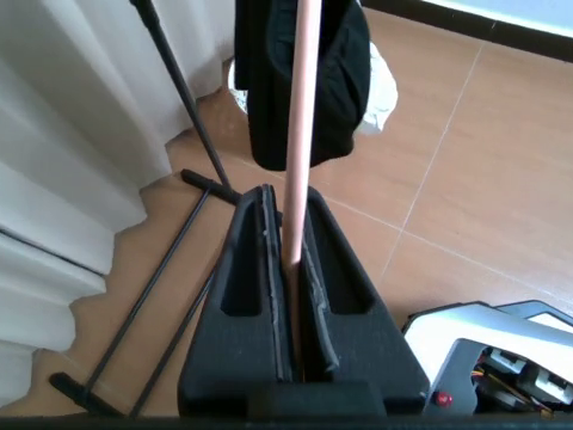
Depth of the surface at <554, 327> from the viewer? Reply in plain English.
Approximately 88 cm.
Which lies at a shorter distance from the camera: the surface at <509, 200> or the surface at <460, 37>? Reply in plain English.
I'd say the surface at <509, 200>.
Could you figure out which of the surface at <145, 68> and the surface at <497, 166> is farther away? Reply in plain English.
The surface at <497, 166>, it's more distant.
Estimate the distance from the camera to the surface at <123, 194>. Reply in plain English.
It's about 112 cm away.
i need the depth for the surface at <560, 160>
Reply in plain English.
Maybe 130 cm.
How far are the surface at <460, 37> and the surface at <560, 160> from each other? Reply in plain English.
Estimated: 58 cm.
